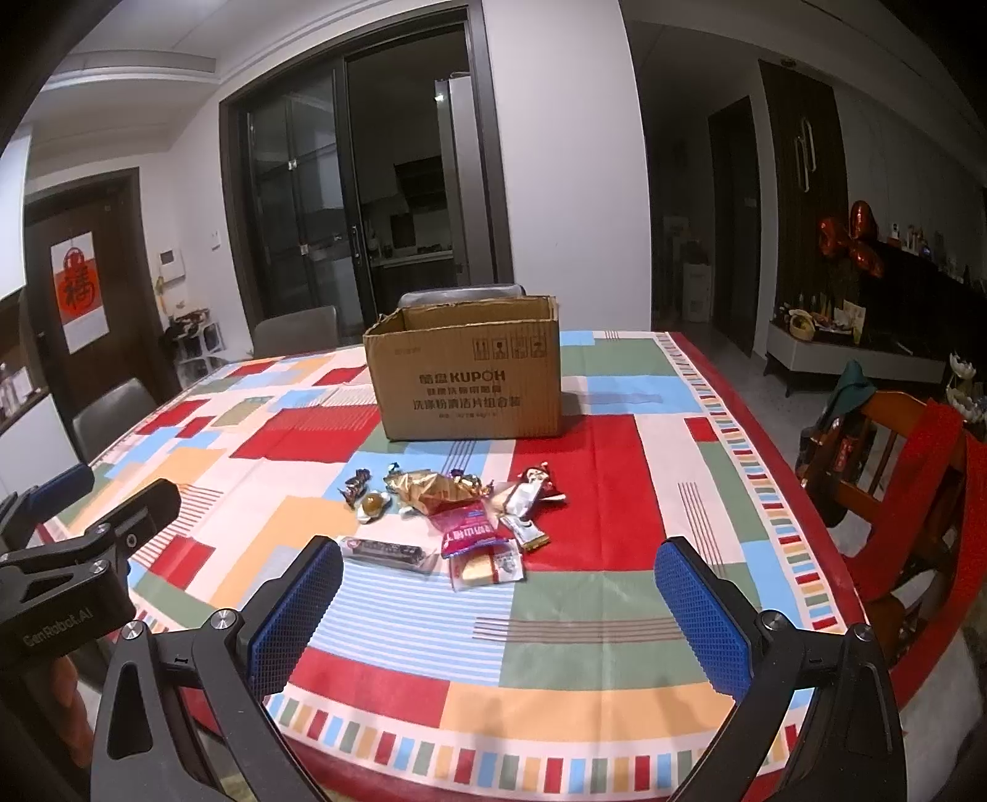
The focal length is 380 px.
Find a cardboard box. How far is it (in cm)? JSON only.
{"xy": [469, 377], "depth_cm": 44.3}
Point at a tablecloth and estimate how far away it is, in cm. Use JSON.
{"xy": [617, 591], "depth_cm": 27.2}
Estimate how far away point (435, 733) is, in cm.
18.5
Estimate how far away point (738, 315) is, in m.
2.709
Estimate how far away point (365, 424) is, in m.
0.565
